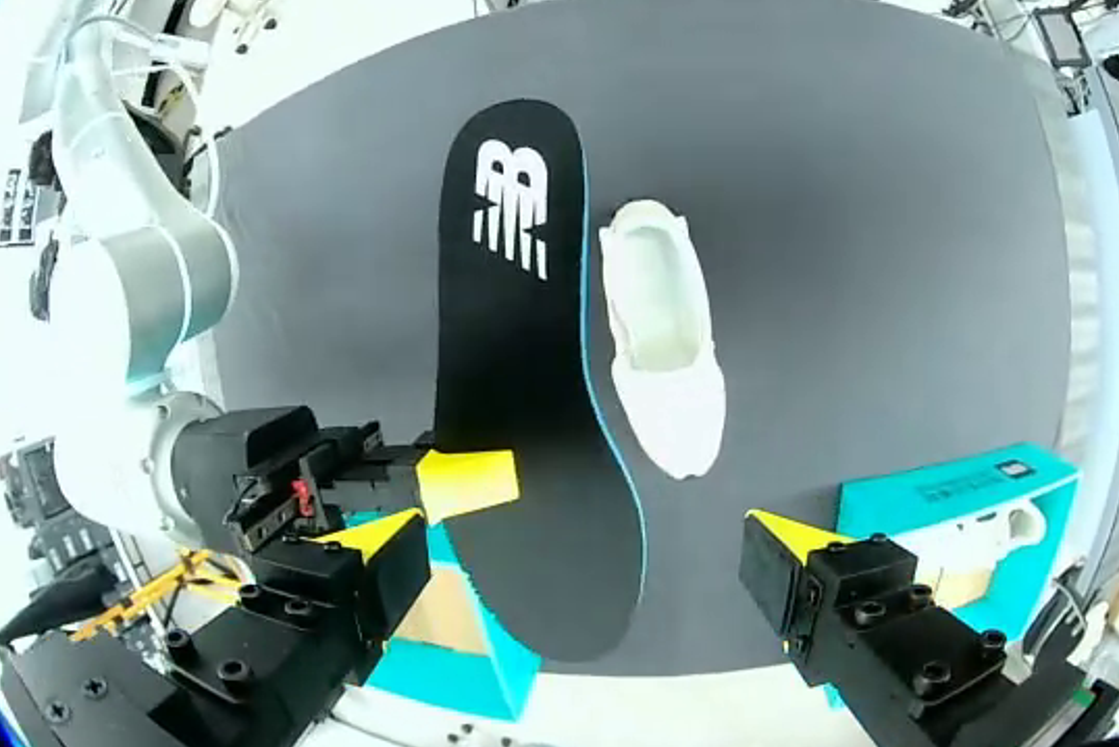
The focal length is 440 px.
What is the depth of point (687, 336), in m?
0.365
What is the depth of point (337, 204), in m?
0.522
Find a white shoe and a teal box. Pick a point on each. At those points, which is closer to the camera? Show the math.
White shoe: at (666, 371), depth ≈ 32.1 cm
Teal box: at (421, 668), depth ≈ 53.6 cm
Compare the depths: 32.1 < 53.6
Answer: white shoe
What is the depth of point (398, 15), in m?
1.219
